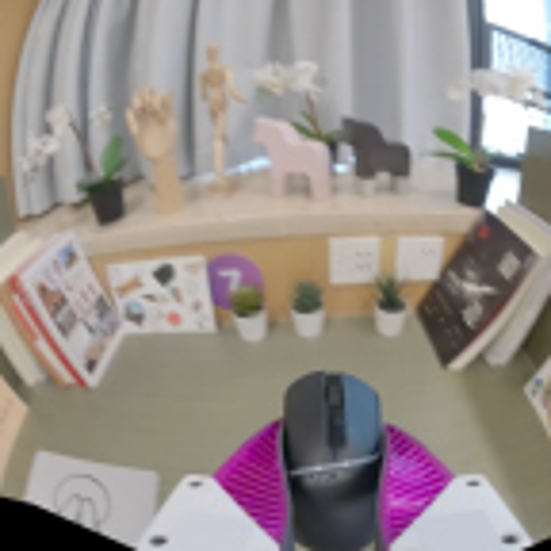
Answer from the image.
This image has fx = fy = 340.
Quick one: depth of the point at (457, 323) in inches?
Answer:
Approx. 19.0 in.
Quick one: depth of the point at (132, 484) in inches?
Answer:
Approx. 13.9 in.
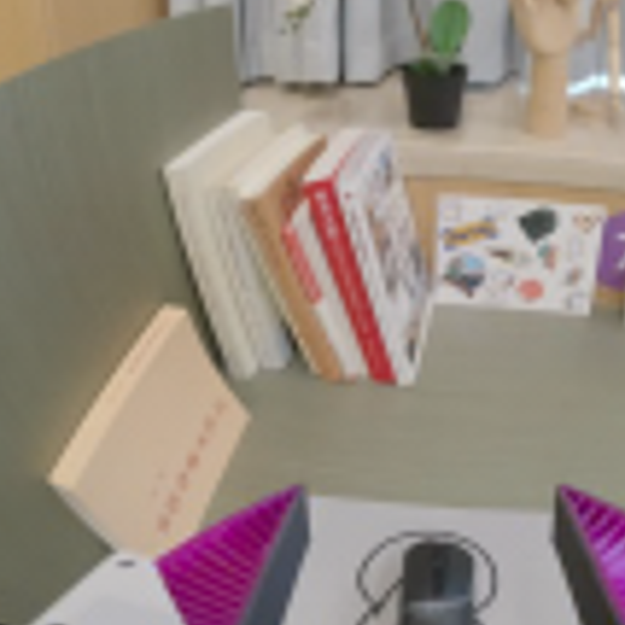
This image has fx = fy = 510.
Quick one: depth of the point at (73, 178) in inches?
Answer:
Approx. 13.5 in.
Quick one: depth of the point at (476, 481) in inches?
Answer:
Approx. 17.3 in.
